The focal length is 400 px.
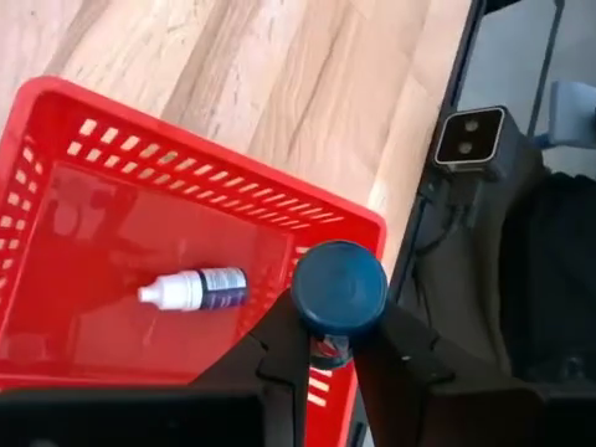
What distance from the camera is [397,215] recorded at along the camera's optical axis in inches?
11.32

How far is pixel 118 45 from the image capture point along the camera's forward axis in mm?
174

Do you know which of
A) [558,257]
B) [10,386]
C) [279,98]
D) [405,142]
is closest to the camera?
[10,386]

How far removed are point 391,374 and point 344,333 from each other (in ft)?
0.039

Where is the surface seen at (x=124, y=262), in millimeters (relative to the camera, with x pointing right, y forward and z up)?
(-76, 175, -17)

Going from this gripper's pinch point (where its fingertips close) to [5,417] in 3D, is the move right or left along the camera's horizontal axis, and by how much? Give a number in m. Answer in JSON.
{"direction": "left", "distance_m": 0.034}

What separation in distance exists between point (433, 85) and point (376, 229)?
178 millimetres

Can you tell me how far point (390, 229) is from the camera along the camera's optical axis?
0.283m

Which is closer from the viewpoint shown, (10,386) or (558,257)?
(10,386)

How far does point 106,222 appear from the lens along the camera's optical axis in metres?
0.170

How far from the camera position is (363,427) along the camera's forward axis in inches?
10.10

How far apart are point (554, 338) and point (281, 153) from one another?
0.470m

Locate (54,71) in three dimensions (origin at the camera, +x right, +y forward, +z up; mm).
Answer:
(-98, 159, 61)

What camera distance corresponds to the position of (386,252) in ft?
0.921

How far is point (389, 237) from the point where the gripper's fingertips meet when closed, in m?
0.182

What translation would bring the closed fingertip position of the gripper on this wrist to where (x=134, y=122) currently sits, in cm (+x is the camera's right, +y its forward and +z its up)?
(-5.8, 1.4, 5.1)

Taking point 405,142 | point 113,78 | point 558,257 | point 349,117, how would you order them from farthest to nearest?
point 558,257, point 405,142, point 349,117, point 113,78

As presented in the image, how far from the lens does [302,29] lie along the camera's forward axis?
235mm

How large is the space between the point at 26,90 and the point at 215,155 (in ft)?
0.188

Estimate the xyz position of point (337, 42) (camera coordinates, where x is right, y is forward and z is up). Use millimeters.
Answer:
(24, 251, 112)

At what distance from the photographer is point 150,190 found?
181 mm

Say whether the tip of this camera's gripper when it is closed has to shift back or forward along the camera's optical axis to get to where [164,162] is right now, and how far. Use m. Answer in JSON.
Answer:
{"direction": "forward", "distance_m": 0.041}

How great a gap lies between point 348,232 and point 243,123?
79 mm

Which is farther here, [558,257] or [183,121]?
[558,257]

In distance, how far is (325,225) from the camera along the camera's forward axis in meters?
0.199

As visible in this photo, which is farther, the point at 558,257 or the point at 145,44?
the point at 558,257

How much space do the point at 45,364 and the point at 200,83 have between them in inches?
5.57
